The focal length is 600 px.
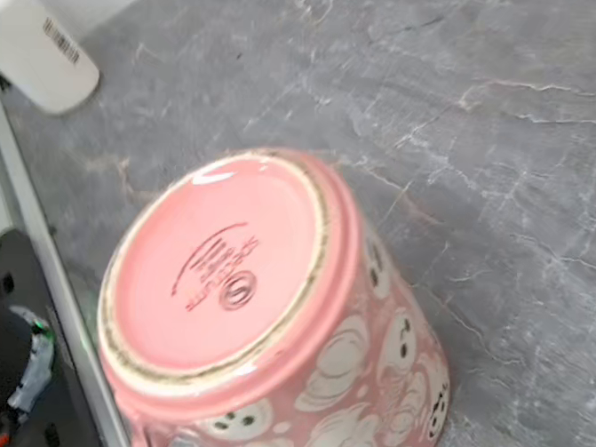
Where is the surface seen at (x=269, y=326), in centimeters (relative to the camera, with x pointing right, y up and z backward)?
(-0.6, -2.6, -16.6)

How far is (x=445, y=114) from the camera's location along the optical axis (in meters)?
0.338

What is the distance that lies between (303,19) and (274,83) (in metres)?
0.062

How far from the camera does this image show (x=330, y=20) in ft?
1.418

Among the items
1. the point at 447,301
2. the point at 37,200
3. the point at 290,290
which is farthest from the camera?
the point at 37,200

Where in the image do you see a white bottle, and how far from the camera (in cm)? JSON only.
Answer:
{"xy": [15, 28], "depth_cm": 45.2}

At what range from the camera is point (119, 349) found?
0.602 feet

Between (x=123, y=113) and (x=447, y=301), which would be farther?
(x=123, y=113)

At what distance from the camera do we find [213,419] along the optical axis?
16.7 cm

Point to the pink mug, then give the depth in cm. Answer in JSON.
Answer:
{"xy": [277, 331], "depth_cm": 16.3}

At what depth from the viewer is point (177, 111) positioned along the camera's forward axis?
448 mm

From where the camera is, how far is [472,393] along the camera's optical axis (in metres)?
0.247

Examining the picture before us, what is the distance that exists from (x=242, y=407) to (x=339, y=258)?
0.045 meters

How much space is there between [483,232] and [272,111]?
17.5cm

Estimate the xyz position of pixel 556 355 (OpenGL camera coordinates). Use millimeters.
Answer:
(110, -52, -238)

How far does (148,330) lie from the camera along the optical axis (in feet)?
0.606

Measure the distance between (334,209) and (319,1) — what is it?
0.311 metres

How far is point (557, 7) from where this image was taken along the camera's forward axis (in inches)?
13.61
